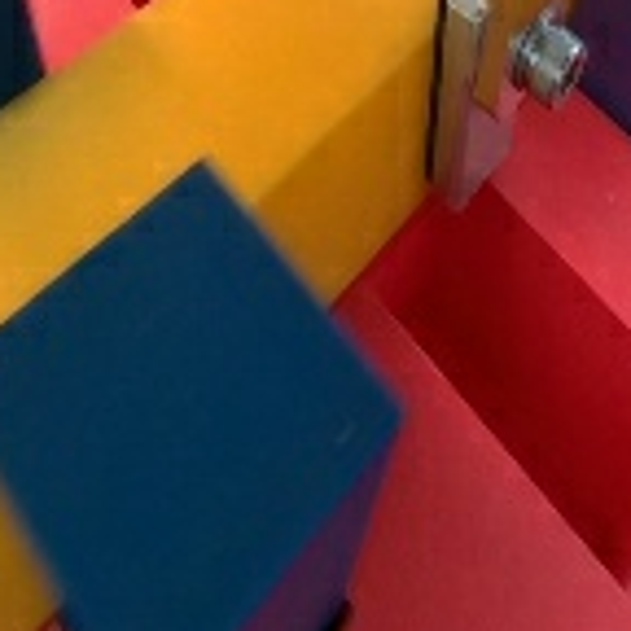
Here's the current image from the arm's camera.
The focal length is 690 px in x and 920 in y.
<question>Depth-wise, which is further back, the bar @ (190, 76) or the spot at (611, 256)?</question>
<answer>I think the spot at (611, 256).</answer>
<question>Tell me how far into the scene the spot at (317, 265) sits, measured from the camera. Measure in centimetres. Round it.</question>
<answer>Looks like 12cm.</answer>
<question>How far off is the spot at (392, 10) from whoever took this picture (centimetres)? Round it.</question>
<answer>It's 11cm away.</answer>
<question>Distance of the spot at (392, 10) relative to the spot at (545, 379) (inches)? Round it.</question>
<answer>That's roughly 3in.</answer>
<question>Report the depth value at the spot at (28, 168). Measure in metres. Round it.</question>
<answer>Somewhere near 0.09m.</answer>
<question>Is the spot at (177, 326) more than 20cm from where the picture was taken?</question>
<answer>No</answer>
